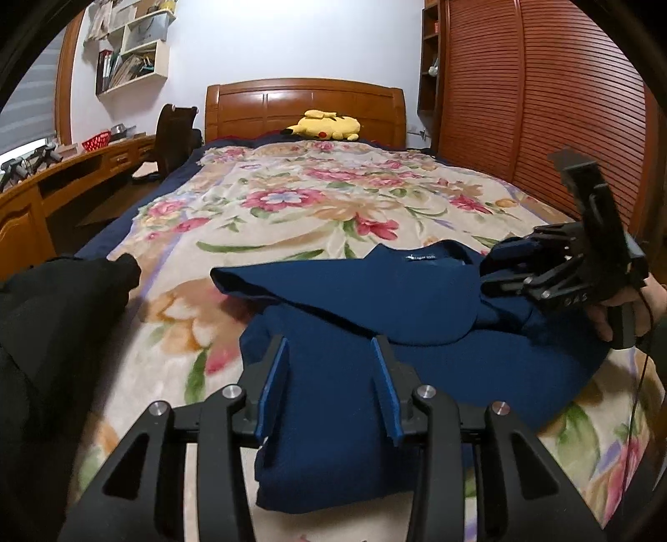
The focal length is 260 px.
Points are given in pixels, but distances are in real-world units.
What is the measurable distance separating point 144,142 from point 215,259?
1635 millimetres

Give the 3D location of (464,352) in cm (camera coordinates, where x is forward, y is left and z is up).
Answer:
(17.6, -10.4, -5.9)

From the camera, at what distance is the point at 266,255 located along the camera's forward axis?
369 millimetres

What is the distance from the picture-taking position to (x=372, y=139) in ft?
5.40

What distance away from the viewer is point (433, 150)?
149.6 centimetres

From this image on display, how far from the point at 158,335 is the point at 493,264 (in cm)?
37.7

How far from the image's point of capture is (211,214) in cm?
51.4

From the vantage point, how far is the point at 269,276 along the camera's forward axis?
9.65 inches

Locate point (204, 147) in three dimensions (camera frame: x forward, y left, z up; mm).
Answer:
(1270, 765, 779)

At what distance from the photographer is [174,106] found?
0.76 m

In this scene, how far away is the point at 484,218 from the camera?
563 mm

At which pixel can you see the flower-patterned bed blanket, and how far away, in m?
(292, 209), 0.535 m

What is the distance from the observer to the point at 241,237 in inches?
16.30

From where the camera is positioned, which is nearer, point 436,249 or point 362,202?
point 436,249

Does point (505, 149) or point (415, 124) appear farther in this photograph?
point (415, 124)

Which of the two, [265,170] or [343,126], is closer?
[265,170]

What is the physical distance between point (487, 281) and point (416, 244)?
0.23 metres

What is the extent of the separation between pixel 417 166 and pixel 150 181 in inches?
55.74
